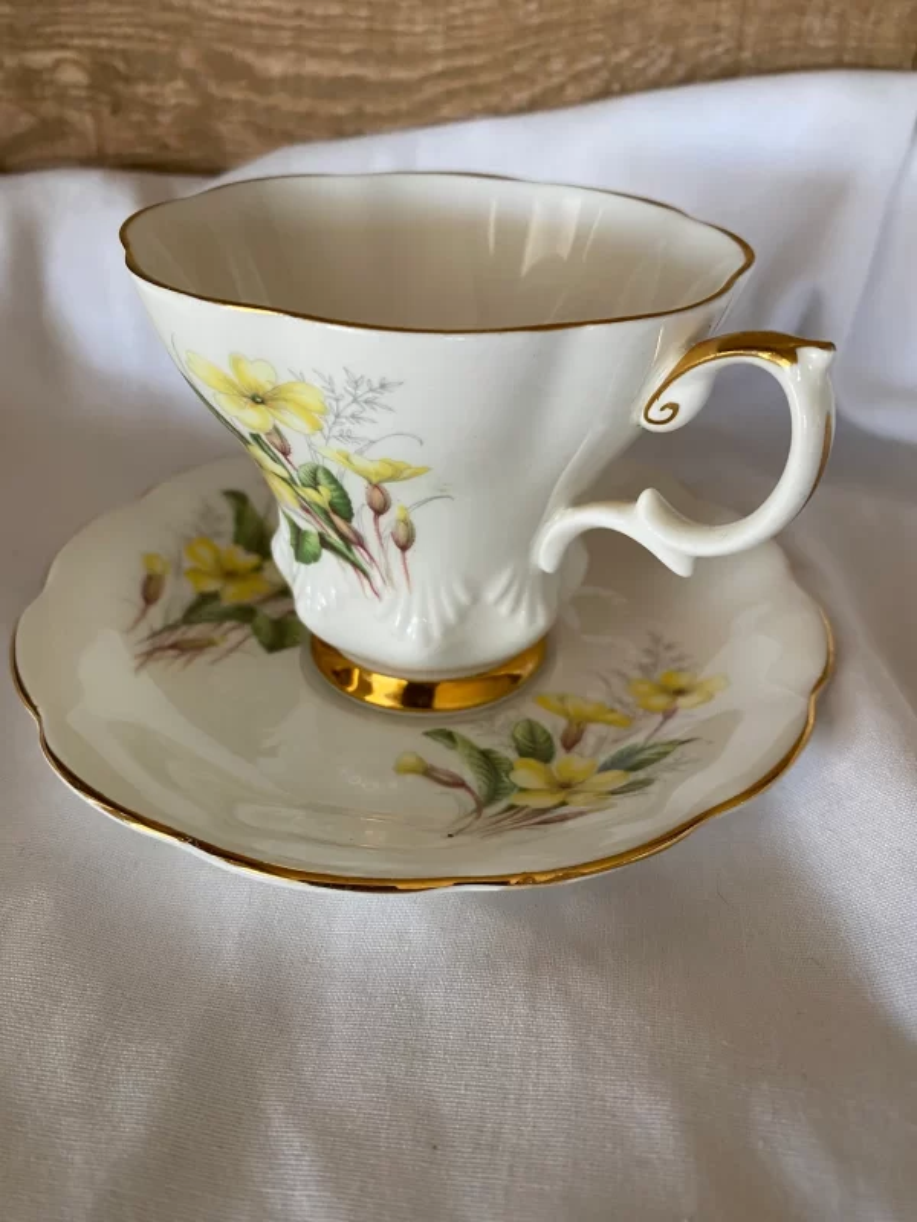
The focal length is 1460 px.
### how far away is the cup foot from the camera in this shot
Approximately 24 cm.

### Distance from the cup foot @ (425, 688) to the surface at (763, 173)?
Around 12 cm.

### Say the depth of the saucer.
It's roughly 23 cm from the lens.

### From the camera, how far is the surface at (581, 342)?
The surface at (581, 342) sits about 20 cm away.

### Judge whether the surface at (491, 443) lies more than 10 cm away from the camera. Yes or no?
yes

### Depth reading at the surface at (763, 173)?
About 28 cm.

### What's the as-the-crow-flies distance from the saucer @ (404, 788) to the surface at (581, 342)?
7 cm or so.

